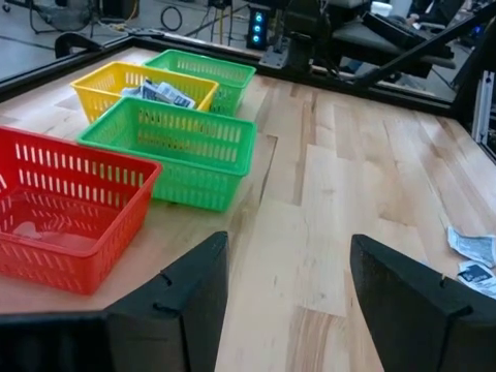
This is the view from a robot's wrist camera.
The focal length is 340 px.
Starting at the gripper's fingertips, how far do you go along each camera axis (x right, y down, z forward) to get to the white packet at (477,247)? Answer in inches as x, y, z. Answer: [9.0, 1.8, 10.3]
